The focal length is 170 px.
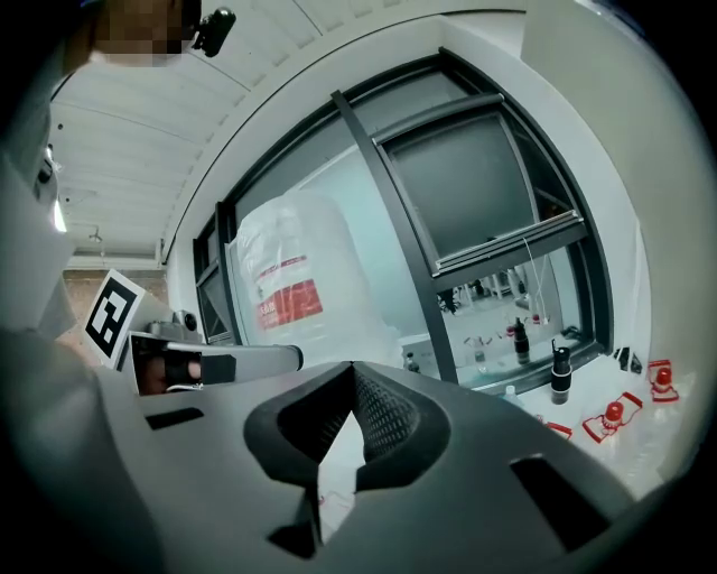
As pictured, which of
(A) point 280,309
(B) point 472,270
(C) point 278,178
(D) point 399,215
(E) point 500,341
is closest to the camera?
(A) point 280,309

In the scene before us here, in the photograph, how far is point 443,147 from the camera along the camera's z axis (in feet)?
2.46

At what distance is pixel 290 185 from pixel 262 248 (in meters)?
1.26

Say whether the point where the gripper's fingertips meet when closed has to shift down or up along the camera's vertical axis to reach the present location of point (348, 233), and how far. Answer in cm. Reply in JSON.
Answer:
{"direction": "up", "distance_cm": 16.1}

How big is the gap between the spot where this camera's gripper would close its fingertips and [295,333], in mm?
185

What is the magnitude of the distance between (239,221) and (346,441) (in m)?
2.06

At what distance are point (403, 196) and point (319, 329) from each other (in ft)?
2.44

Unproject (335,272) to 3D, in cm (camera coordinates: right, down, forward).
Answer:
(-3.9, -1.8, 28.8)

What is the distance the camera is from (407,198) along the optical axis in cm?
74.1

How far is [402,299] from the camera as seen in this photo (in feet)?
2.75

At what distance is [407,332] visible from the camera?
33.10 inches

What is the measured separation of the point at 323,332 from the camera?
0.26 metres

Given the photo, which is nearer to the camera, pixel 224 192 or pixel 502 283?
pixel 502 283

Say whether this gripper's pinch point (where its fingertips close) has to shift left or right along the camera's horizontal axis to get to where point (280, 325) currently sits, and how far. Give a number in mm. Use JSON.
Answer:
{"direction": "left", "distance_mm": 123}

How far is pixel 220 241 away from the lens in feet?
4.83

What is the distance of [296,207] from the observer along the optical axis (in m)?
0.29

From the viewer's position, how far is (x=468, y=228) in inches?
31.28

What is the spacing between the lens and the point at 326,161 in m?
1.08

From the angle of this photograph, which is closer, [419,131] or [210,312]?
[419,131]

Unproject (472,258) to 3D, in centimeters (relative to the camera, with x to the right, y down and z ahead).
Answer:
(48.6, -10.7, 63.9)

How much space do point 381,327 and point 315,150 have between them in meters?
1.45

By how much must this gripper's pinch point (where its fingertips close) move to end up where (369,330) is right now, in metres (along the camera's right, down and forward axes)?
(0.027, 0.031, 0.190)

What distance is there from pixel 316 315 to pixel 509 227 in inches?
42.09

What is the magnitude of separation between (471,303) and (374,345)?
2.560 ft

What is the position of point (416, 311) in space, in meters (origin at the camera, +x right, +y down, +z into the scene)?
(0.289, 0.137, 0.811)

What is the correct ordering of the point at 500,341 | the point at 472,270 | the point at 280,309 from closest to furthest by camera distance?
the point at 280,309, the point at 472,270, the point at 500,341

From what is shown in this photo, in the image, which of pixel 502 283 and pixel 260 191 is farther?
pixel 260 191
